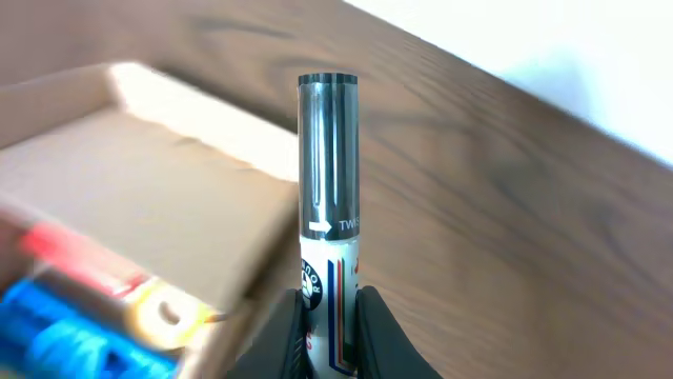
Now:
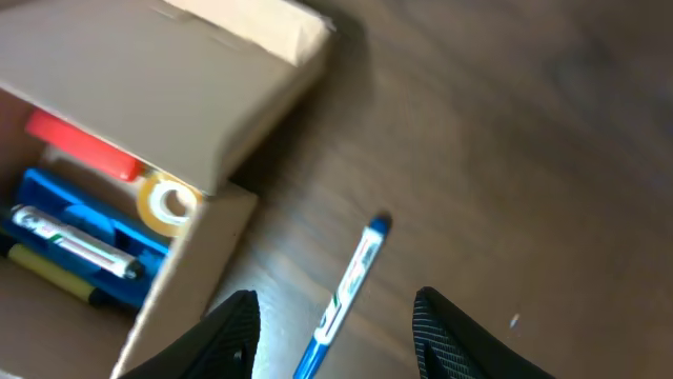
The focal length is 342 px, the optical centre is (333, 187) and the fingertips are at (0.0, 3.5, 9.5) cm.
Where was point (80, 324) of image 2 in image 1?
out of view
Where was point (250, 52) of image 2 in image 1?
[246, 172]
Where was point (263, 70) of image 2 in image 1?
[262, 189]
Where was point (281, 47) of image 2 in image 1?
[272, 167]
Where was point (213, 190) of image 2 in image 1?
[231, 307]
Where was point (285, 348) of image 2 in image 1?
out of view
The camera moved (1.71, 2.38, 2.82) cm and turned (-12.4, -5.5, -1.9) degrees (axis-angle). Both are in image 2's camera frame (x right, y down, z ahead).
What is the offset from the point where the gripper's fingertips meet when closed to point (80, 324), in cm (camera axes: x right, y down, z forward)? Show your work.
Same point in image 1: out of view, so can't triangulate
Depth ≈ 23.9 cm
Right of the camera ≈ -17.9 cm
Down from the camera ≈ 9.7 cm
From the fingertips = (right, down, depth) - fingertips = (-17.9, 9.7, 23.9) - (0.0, 3.5, 9.5) = (-17.9, 6.2, 14.4) cm
Between the fingers? no
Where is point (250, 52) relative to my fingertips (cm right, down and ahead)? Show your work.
Same point in image 1: (246, 172)
Lens distortion: small
Corrected for the turn = (246, 172) rotated by (12.4, 5.5, 1.9) degrees = (280, 95)
Disparity in y = 95 - 52 = 43 px
Pixels from centre = 95 - 187 = -92 px
Depth = (focal length · move down - pixels from centre · move ahead) / disparity = (342 · 2.38 - (-92) · 2.82) / 43 = (813.96 - (-259.44)) / 43 = 1073.4 / 43 = 25.0 cm
Right of the camera = (x - centre x) · depth / focal length = (250 - 333) · 25.0 / 342 = -6.1 cm
Down from the camera = (y - centre y) · depth / focal length = (52 - 187) · 25.0 / 342 = -9.9 cm
From the fingertips = (right, down, depth) - fingertips = (-6.1, -9.9, 25.0) - (0.0, 3.5, 9.5) = (-6.1, -13.4, 15.5) cm
Between the fingers? no
